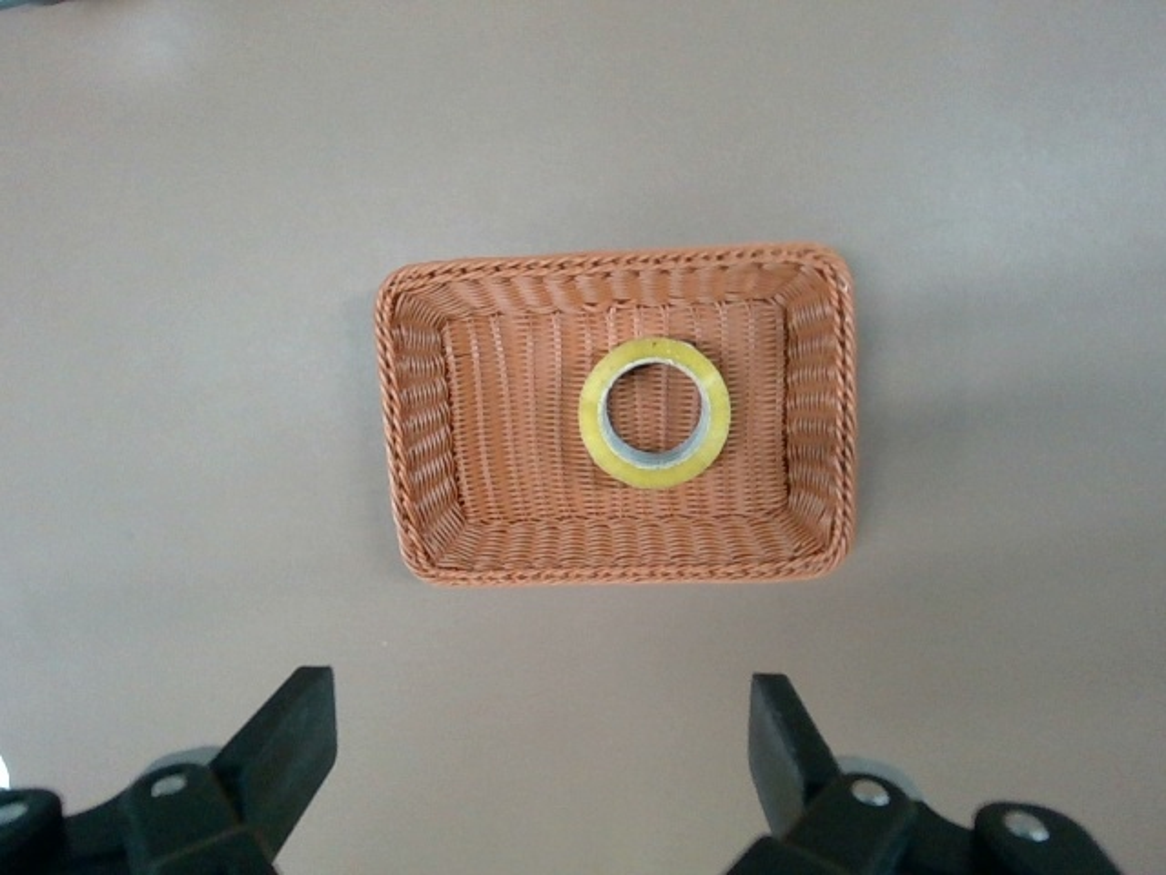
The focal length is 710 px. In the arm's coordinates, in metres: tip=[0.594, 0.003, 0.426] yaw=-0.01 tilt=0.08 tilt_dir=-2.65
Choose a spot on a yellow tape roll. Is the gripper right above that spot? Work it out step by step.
Yellow tape roll: at (642, 469)
Going straight down, the gripper lands at: (611, 463)
Error right in the image: about 0.023 m
Error up in the image: about -0.005 m
Image right, in the arm's axes = (cos(yaw), sin(yaw)) = (cos(-0.01), sin(-0.01)) = (1.000, -0.010)
Image up, in the arm's axes = (-sin(yaw), cos(yaw)) = (0.010, 1.000)
Move = error right * image right + error up * image up = 0.023 * (1.000, -0.010) + (-0.005) * (0.010, 1.000) = (0.023, -0.005) m
Target = tip + move = (0.594, 0.003) + (0.023, -0.005) = (0.617, -0.002) m
Length of the move = sqrt(0.023^2 + (-0.005)^2) = 0.024 m
Lined up (within 0.02 m)? 0.024 >= 0.02, so no
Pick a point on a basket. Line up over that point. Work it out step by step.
Basket: at (492, 345)
Going straight down, the gripper lands at: (611, 463)
Error right in the image: about -0.096 m
Error up in the image: about 0.092 m
Image right, in the arm's axes = (cos(yaw), sin(yaw)) = (cos(-0.01), sin(-0.01)) = (1.000, -0.010)
Image up, in the arm's axes = (-sin(yaw), cos(yaw)) = (0.010, 1.000)
Move = error right * image right + error up * image up = -0.096 * (1.000, -0.010) + 0.092 * (0.010, 1.000) = (-0.095, 0.093) m
Target = tip + move = (0.594, 0.003) + (-0.095, 0.093) = (0.499, 0.096) m
Length of the move = sqrt((-0.095)^2 + 0.093^2) = 0.133 m
Lined up to begin with (within 0.02 m)? 0.133 >= 0.02, so no
